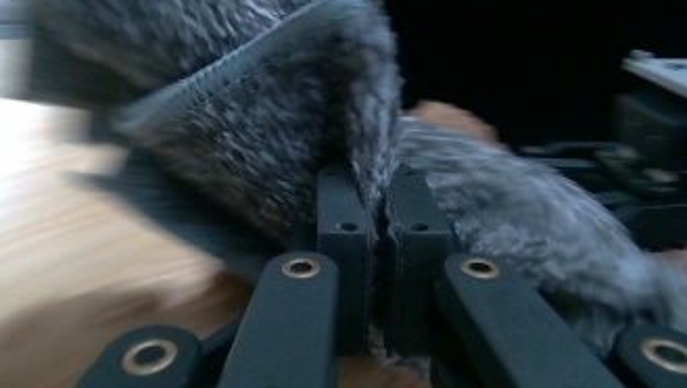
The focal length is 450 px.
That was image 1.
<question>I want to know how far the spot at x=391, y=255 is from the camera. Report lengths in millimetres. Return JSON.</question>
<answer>{"value_mm": 88}</answer>
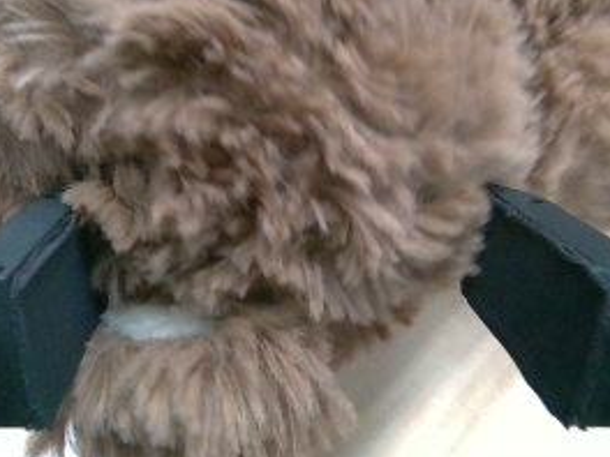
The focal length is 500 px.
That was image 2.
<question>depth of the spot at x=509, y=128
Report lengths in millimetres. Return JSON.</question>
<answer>{"value_mm": 103}</answer>
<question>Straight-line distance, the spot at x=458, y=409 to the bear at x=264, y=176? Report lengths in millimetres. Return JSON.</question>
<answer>{"value_mm": 106}</answer>
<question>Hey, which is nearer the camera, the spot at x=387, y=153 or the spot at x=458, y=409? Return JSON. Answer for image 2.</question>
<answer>{"value": "spot at x=387, y=153"}</answer>
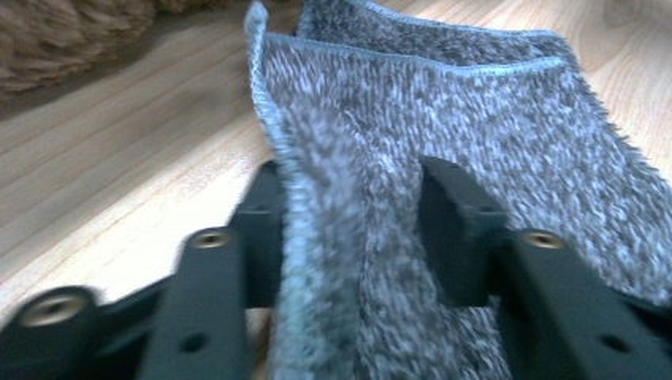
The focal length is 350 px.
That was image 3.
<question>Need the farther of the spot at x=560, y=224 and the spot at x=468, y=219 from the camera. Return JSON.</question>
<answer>{"value": "spot at x=560, y=224"}</answer>
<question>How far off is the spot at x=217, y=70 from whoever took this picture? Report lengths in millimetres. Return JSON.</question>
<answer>{"value_mm": 137}</answer>
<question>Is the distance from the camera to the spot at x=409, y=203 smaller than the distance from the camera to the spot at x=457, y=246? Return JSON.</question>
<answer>{"value": false}</answer>
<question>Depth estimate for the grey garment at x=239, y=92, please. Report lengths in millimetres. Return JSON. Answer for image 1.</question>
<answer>{"value_mm": 108}</answer>
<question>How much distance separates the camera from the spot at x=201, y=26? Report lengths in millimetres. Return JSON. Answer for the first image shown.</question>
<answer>{"value_mm": 107}</answer>
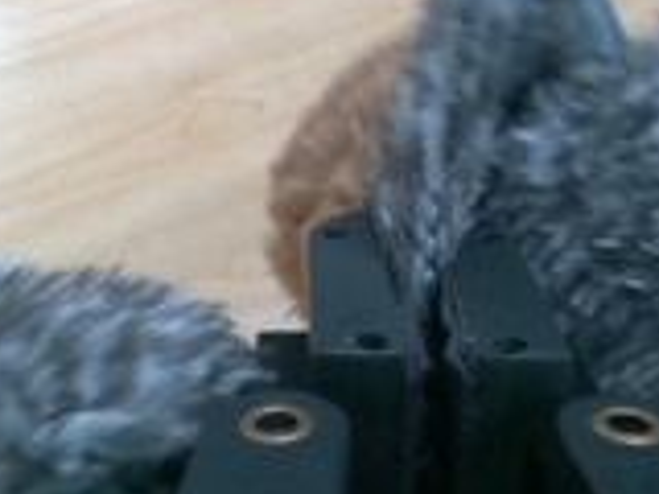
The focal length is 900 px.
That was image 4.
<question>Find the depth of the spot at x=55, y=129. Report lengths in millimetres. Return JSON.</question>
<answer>{"value_mm": 271}</answer>
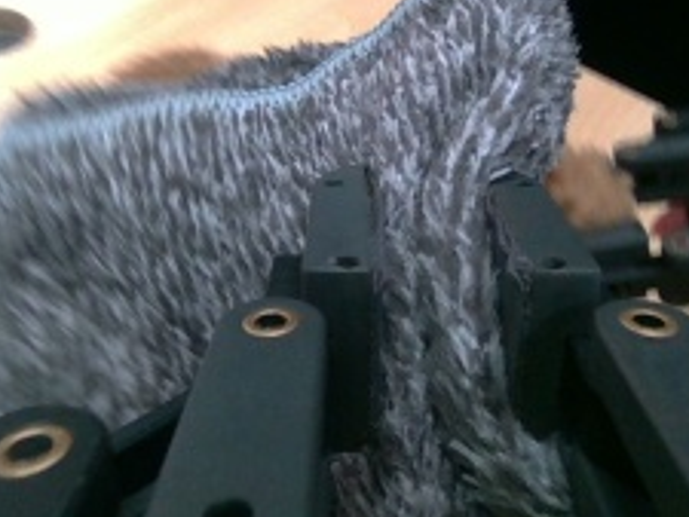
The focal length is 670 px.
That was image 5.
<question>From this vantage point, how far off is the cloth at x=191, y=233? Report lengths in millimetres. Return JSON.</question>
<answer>{"value_mm": 145}</answer>
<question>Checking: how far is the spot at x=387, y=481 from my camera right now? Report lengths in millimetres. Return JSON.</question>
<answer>{"value_mm": 91}</answer>
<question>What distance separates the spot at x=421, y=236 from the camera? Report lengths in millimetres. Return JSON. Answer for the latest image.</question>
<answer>{"value_mm": 101}</answer>
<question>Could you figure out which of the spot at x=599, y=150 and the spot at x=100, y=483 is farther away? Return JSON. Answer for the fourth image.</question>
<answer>{"value": "spot at x=599, y=150"}</answer>
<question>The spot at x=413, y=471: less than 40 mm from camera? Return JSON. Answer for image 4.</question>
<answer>{"value": false}</answer>
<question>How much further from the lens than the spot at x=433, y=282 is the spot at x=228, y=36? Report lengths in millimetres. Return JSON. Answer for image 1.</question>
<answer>{"value_mm": 27}</answer>
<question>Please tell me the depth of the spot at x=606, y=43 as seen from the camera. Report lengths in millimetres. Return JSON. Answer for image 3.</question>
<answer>{"value_mm": 192}</answer>
